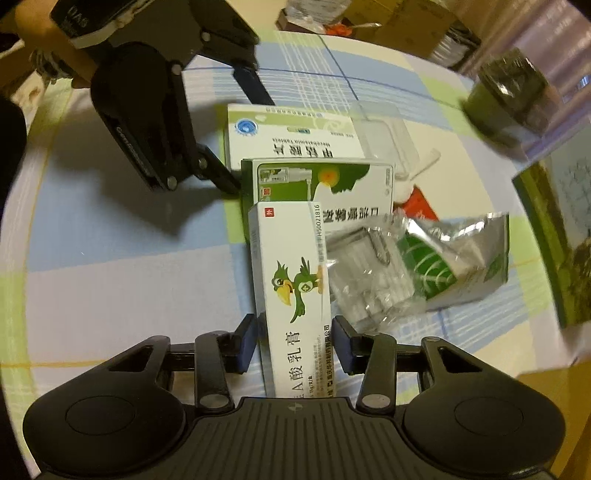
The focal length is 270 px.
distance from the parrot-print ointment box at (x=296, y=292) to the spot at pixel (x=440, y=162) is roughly 277 millimeters
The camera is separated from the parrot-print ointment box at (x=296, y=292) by 131 millimeters.
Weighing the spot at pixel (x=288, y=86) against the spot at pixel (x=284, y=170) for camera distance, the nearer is the spot at pixel (x=284, y=170).
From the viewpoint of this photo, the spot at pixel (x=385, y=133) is 280 millimeters away.
